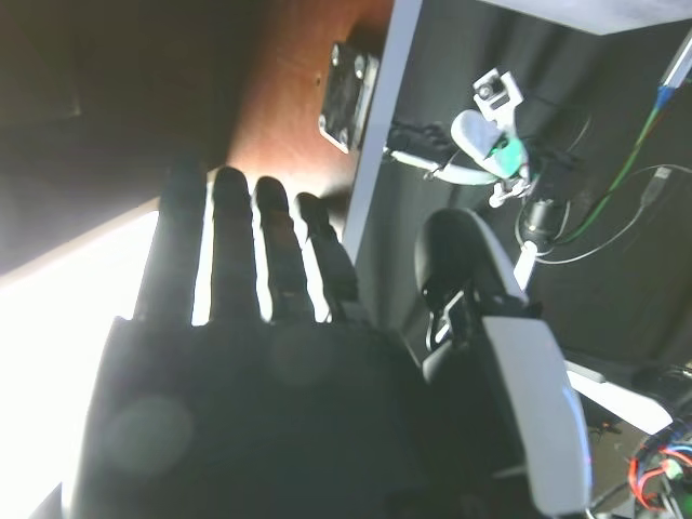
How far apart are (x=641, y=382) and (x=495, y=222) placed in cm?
54.0

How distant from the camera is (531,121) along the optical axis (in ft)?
2.480

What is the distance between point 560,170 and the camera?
45.2 centimetres

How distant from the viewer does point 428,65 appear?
714mm

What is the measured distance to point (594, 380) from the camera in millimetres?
481

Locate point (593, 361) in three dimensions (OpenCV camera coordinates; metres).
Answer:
(0.333, 0.108, 0.502)

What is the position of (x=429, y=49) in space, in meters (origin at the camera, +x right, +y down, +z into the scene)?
(0.143, -0.465, 0.698)

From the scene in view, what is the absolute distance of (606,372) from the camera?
49.1cm

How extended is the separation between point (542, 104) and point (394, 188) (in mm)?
362

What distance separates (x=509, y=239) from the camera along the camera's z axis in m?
0.949

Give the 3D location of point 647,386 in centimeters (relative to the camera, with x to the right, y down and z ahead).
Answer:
(38.7, 13.5, 46.8)

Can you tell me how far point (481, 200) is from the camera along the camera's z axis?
2.953 feet

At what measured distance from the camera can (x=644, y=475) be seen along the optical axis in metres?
0.326

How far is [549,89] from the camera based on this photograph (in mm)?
723
